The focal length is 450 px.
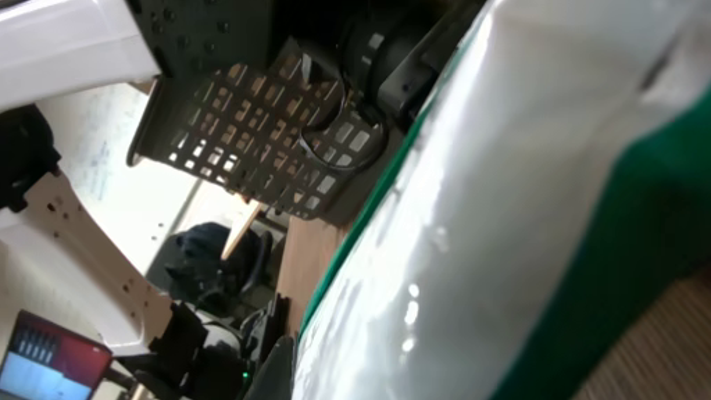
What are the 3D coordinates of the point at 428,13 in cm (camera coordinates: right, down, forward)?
(3.1, -8.1, 19.7)

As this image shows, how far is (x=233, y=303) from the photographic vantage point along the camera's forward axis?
2573mm

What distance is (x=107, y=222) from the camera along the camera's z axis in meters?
2.807

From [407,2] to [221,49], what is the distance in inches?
3.70

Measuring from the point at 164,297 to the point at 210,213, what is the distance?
2.499 meters

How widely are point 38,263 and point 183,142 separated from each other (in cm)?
20.7

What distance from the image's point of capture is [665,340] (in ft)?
0.596

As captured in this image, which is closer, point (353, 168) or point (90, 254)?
point (90, 254)

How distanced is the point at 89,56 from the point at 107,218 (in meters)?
2.951

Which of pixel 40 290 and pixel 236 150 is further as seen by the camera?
pixel 40 290

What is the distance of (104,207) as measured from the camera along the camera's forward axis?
2763 millimetres

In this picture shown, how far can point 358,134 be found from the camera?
1.702 feet

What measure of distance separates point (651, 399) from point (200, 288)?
2.582 m

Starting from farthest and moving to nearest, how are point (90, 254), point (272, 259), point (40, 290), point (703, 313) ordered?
point (40, 290), point (272, 259), point (90, 254), point (703, 313)

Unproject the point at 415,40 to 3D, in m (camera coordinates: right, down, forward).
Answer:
(0.025, -0.066, 0.188)

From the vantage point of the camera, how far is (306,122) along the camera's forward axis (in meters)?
0.505

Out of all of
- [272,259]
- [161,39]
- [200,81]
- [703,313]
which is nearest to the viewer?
[703,313]

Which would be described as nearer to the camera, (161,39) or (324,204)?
(161,39)

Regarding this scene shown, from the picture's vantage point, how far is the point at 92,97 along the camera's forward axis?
8.077 feet

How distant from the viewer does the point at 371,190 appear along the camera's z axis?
566 mm

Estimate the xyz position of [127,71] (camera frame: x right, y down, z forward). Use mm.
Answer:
(-129, -73, 242)

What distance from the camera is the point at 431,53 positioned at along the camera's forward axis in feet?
0.551

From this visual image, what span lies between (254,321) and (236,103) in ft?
1.002
